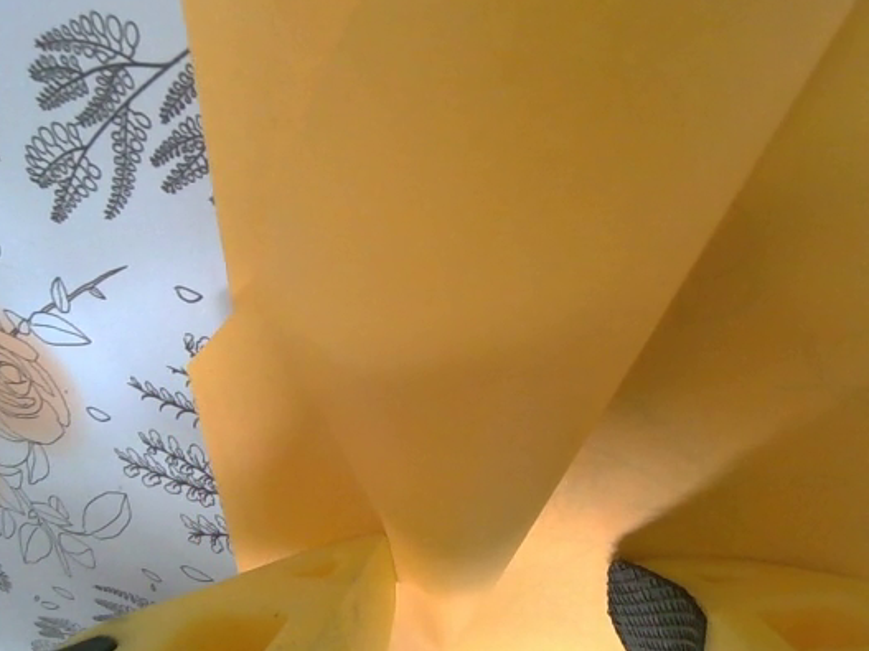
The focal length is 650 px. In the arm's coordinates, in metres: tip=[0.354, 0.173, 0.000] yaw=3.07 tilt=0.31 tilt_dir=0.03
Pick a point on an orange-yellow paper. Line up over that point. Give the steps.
Orange-yellow paper: pixel (488, 129)
Going straight down, the gripper lands at: (529, 559)
Offset right in the image ~ -0.001 m
Offset up in the image ~ 0.062 m
Image right, in the arm's axes = (cos(yaw), sin(yaw)) = (cos(3.07), sin(3.07)) = (-0.997, 0.072)
Image up, in the arm's axes = (-sin(yaw), cos(yaw)) = (-0.072, -0.997)
Move = offset right * image right + offset up * image up = -0.001 * (-0.997, 0.072) + 0.062 * (-0.072, -0.997) = (-0.003, -0.062) m
Goal = tip + move = (0.354, 0.173) + (-0.003, -0.062) = (0.351, 0.111) m
Length of the move = sqrt((-0.003)**2 + (-0.062)**2) = 0.062 m
Lined up already (within 0.02 m)? 0.062 >= 0.02, so no
